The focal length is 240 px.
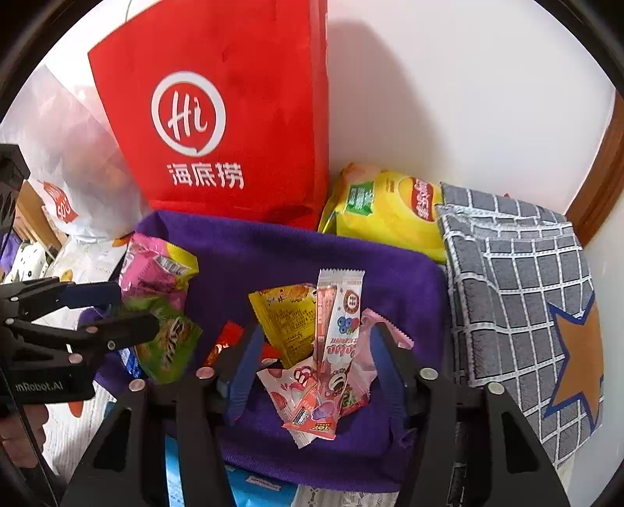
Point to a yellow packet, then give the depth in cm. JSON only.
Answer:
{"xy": [289, 320], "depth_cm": 17.4}

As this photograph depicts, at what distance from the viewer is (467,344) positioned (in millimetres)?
145

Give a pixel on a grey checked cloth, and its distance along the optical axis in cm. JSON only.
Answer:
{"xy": [519, 293], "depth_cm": 18.7}

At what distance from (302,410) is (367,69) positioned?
0.32 meters

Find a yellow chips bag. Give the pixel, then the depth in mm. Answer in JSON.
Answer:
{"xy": [390, 211], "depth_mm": 233}

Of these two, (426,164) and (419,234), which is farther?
(426,164)

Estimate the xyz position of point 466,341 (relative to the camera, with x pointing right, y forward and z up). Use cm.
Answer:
(11.2, 14.7, -5.6)

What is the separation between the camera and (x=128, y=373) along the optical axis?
0.16 metres

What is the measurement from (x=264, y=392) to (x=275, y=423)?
0.03 meters

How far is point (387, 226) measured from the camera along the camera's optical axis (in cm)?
22.8

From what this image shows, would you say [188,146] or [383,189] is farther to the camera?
[383,189]

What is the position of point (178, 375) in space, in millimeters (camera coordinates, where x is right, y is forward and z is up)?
(-109, 154, -88)

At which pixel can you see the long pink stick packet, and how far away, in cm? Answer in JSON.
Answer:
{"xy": [335, 343], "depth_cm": 12.5}

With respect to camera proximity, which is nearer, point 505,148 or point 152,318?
point 152,318

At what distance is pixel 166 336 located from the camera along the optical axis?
0.500ft

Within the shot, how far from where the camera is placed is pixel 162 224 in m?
0.25

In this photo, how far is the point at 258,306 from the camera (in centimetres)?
18.9

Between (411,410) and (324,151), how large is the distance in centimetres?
23.3

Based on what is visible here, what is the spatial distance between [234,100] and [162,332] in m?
0.18

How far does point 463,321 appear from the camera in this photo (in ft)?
0.51

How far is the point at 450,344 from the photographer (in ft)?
0.61
